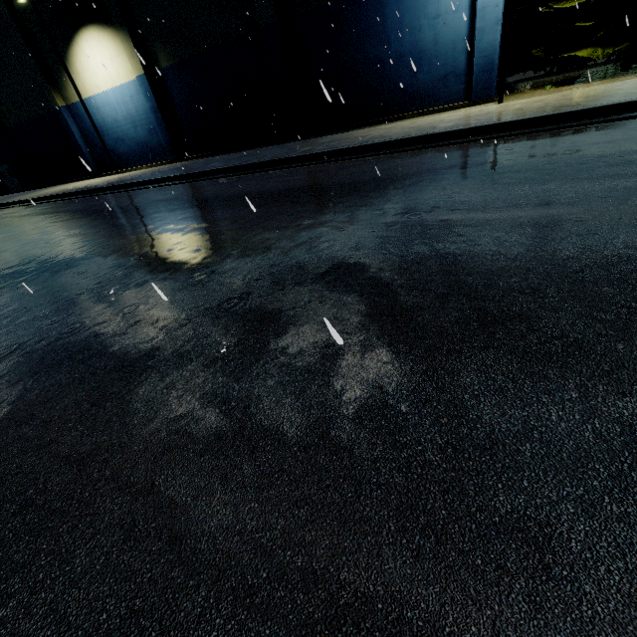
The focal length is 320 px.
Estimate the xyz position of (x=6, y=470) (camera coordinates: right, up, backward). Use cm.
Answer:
(-186, -91, -190)

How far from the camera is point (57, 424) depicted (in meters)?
2.15

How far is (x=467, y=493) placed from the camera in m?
1.31

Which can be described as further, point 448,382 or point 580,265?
point 580,265

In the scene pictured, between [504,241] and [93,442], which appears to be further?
[504,241]

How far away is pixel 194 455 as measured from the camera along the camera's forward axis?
1727 mm

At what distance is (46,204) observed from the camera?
1634 cm

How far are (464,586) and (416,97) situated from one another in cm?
1931

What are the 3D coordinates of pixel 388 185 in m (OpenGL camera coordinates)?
(1.28, 2.42, -5.81)

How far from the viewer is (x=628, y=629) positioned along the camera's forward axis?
0.93 m

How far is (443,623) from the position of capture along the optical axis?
101 centimetres

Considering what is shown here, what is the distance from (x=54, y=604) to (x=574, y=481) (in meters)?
2.13

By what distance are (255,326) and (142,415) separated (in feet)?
3.39

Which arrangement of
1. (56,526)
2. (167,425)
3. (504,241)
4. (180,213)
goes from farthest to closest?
(180,213) > (504,241) > (167,425) > (56,526)

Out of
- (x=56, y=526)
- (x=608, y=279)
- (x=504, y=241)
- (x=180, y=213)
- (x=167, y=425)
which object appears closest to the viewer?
(x=56, y=526)

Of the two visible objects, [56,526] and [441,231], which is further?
[441,231]

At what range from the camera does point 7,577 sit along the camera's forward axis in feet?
4.55

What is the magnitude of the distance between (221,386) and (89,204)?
47.0 feet

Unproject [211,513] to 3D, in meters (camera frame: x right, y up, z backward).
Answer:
(-0.49, -0.88, -1.45)

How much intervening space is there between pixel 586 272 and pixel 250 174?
34.0 feet

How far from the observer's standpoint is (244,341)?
8.32 feet

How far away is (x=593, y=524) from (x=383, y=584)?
79 centimetres

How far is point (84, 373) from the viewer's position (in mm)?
2604
